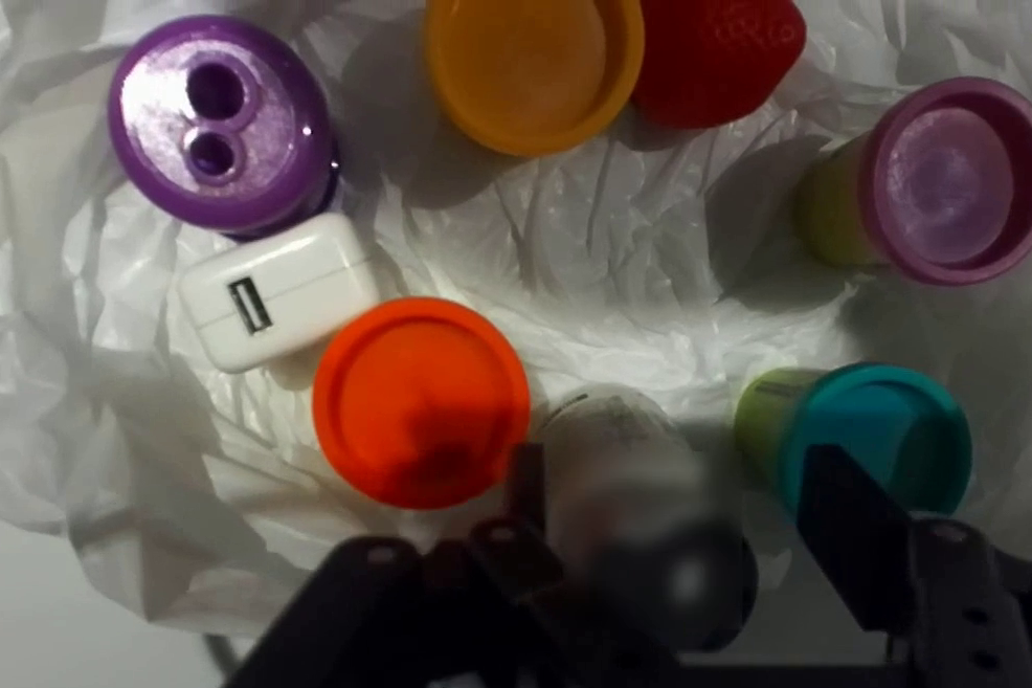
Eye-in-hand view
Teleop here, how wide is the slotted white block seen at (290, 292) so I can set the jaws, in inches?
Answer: 1.0 inches
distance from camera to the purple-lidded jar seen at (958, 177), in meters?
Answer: 0.196 meters
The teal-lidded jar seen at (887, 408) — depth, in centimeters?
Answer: 20.0 centimeters
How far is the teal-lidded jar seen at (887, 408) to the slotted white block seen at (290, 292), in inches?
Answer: 6.0 inches
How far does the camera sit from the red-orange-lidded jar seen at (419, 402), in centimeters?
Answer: 18.5 centimeters
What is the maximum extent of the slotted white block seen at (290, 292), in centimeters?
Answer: 4.4 centimeters
